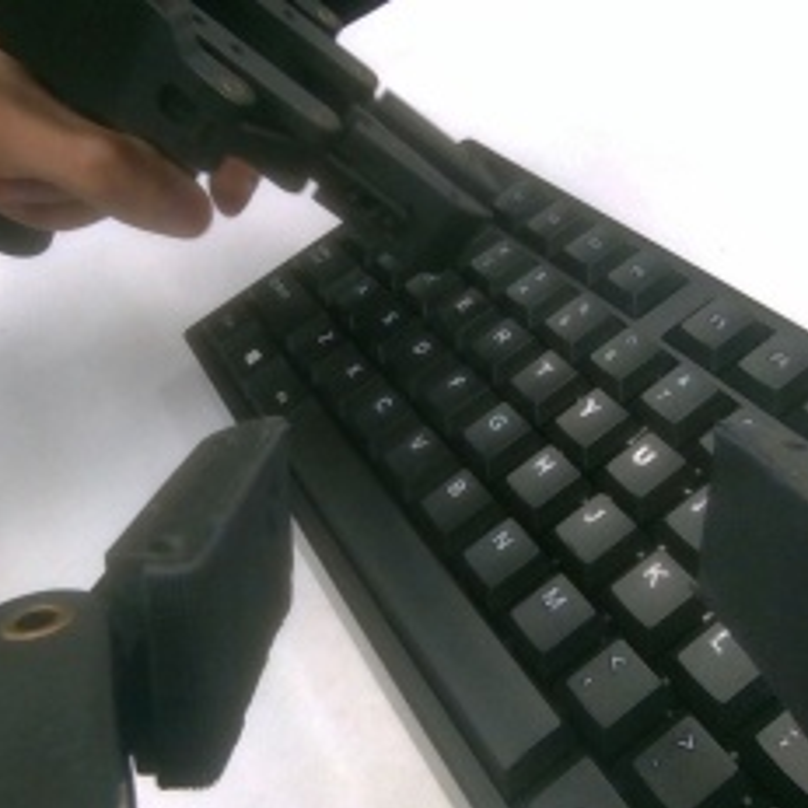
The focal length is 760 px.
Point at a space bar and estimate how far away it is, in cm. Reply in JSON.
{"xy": [487, 694], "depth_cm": 15.3}
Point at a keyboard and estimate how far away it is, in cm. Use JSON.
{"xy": [505, 390], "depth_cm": 20.2}
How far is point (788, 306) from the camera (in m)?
0.22
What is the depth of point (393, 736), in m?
0.17
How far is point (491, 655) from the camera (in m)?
0.16
